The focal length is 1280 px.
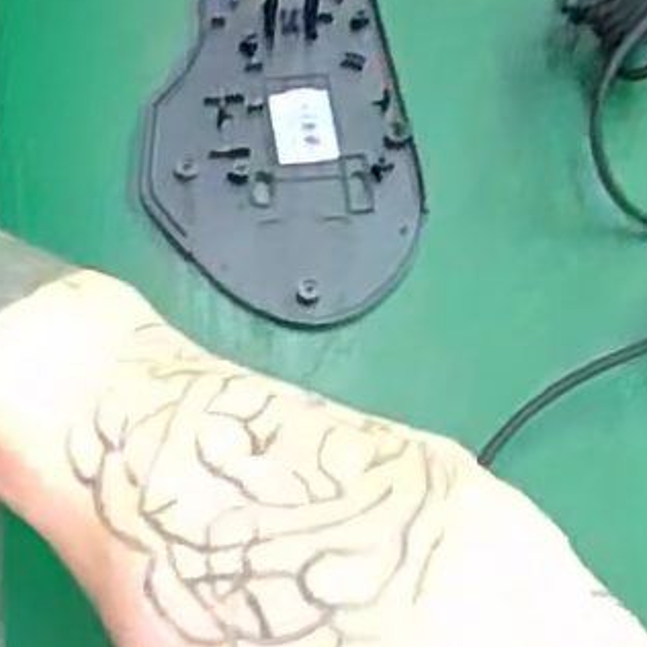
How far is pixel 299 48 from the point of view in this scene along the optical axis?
37.3 centimetres

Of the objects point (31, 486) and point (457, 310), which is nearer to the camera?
point (31, 486)

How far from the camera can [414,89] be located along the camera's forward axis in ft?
1.222

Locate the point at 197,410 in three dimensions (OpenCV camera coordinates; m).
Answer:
(-0.023, 0.016, 0.238)

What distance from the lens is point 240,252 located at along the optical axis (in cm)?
34.4

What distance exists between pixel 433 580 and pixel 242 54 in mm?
195

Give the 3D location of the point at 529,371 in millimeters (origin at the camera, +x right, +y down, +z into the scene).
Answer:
(53, 13, 340)

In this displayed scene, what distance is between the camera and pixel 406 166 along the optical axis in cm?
36.1

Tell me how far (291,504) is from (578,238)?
0.539 feet

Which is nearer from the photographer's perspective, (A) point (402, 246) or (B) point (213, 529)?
(B) point (213, 529)

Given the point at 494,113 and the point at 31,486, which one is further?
the point at 494,113

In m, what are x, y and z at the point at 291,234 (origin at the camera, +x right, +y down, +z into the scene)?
(-0.009, -0.023, 0.348)

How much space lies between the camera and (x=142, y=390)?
23.8 cm

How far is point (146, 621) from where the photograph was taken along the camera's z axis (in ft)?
0.730

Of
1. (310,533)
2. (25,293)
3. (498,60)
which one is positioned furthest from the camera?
(498,60)

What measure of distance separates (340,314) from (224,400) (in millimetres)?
103

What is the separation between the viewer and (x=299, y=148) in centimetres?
35.9

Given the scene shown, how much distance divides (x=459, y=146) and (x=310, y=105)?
0.043m

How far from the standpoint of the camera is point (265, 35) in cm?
37.2

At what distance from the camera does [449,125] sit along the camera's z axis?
1.209ft

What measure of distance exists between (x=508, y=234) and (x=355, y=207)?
42 mm

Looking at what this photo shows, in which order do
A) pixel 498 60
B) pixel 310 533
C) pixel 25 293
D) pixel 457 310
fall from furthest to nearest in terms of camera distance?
pixel 498 60
pixel 457 310
pixel 25 293
pixel 310 533

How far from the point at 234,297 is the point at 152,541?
12.6cm
